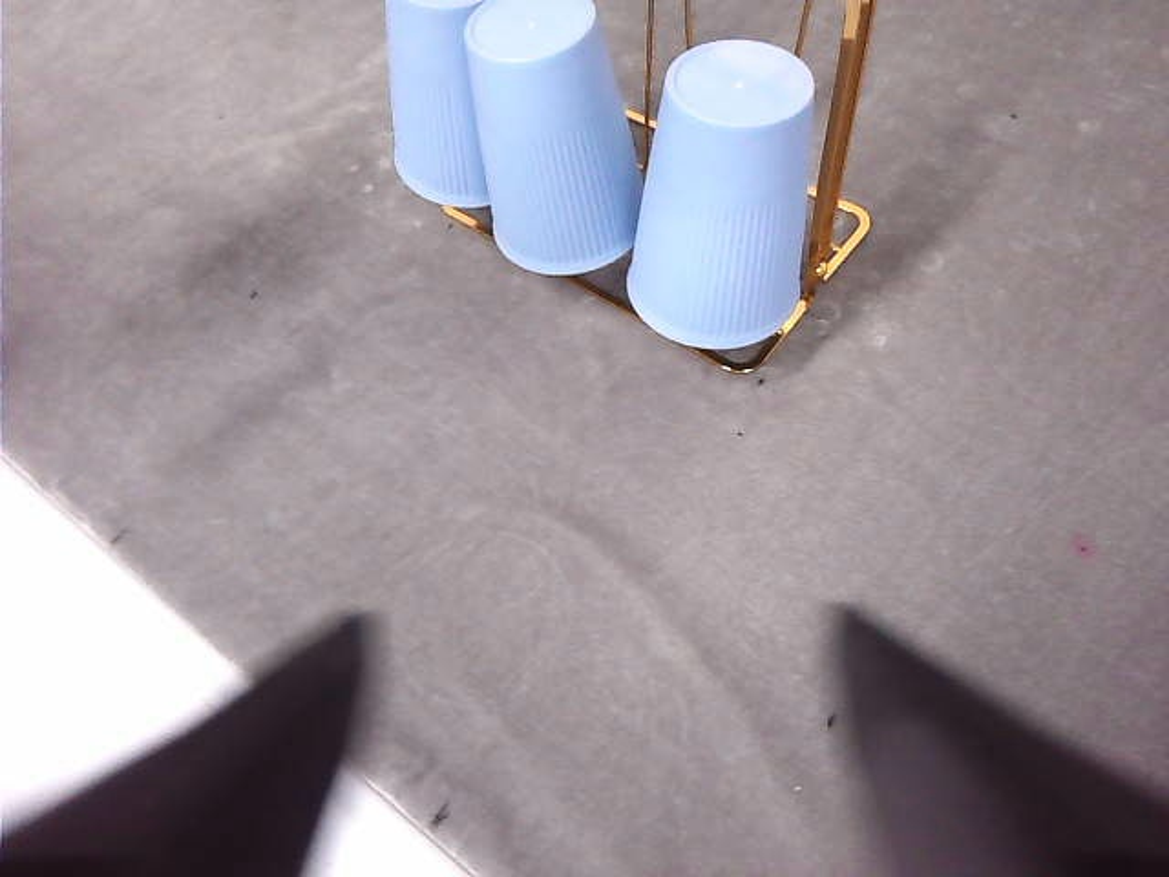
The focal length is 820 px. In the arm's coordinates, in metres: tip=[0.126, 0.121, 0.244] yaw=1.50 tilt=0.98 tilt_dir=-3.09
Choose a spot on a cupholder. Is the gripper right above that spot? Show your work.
Cupholder: pixel (841, 148)
Spot straight below the gripper: (703, 853)
Gap right in the image ≈ 0.083 m
Gap up in the image ≈ 0.262 m
Image right, in the arm's axes = (cos(yaw), sin(yaw)) = (cos(1.50), sin(1.50)) = (0.071, 0.997)
Image up, in the arm's axes = (-sin(yaw), cos(yaw)) = (-0.997, 0.071)
Move = gap right × image right + gap up × image up = 0.083 × (0.071, 0.997) + 0.262 × (-0.997, 0.071) = (-0.255, 0.101) m
New position = tip + move = (0.126, 0.121) + (-0.255, 0.101) = (-0.129, 0.222) m
Distance to move = √((-0.255)² + 0.101²) = 0.274 m
Lined up (within 0.02 m)? 0.274 ≥ 0.02, so no
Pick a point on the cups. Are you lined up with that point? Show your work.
Cups: pixel (722, 200)
Spot straight below the gripper: (703, 853)
Gap right in the image ≈ 0.028 m
Gap up in the image ≈ 0.209 m
Image right, in the arm's axes = (cos(yaw), sin(yaw)) = (cos(1.50), sin(1.50)) = (0.071, 0.997)
Image up, in the arm's axes = (-sin(yaw), cos(yaw)) = (-0.997, 0.071)
Move = gap right × image right + gap up × image up = 0.028 × (0.071, 0.997) + 0.209 × (-0.997, 0.071) = (-0.206, 0.043) m
New position = tip + move = (0.126, 0.121) + (-0.206, 0.043) = (-0.080, 0.164) m
Distance to move = √((-0.206)² + 0.043²) = 0.210 m
Lined up (within 0.02 m)? 0.210 ≥ 0.02, so no
